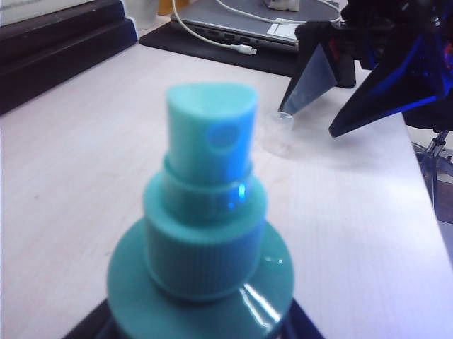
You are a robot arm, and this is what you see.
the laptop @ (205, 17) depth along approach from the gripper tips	0.394 meters.
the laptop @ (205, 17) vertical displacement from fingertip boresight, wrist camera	0.051 meters up.
